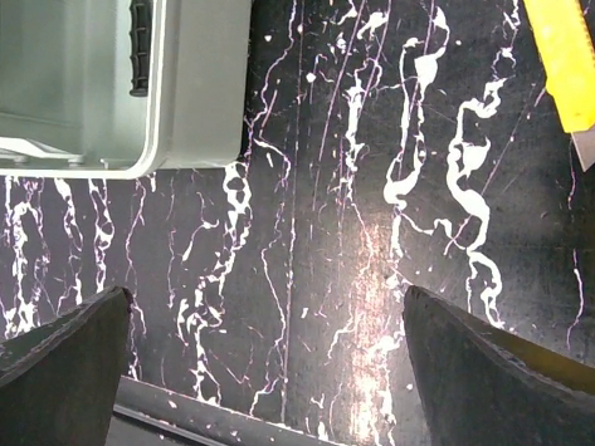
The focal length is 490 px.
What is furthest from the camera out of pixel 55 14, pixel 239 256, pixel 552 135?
pixel 55 14

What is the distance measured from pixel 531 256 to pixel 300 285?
0.151 meters

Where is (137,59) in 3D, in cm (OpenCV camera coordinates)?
(-13.3, -13.5, 40.5)

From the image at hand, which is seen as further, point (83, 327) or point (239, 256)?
point (239, 256)

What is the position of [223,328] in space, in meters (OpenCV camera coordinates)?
(-0.060, 0.085, 0.390)

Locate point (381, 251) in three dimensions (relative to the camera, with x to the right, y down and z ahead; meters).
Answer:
(0.055, 0.019, 0.325)

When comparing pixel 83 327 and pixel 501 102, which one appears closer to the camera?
pixel 83 327

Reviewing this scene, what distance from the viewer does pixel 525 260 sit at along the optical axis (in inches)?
11.15

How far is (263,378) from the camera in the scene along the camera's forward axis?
37.2cm

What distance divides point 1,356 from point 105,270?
1.288ft

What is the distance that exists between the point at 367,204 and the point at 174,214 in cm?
17.3

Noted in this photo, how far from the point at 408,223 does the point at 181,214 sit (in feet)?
0.628

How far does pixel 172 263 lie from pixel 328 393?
0.170 metres

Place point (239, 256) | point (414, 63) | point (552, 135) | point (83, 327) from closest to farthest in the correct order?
point (83, 327)
point (552, 135)
point (414, 63)
point (239, 256)

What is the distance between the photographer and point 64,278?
0.489 metres

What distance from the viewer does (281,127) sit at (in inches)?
14.19

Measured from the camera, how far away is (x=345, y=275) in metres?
0.337

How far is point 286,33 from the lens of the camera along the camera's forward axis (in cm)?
35.7

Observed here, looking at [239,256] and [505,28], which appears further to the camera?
[239,256]

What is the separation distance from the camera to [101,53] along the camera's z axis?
44.2cm

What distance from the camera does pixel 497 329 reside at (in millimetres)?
109

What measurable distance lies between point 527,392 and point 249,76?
332 mm

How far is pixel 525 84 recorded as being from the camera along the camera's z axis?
0.924 ft
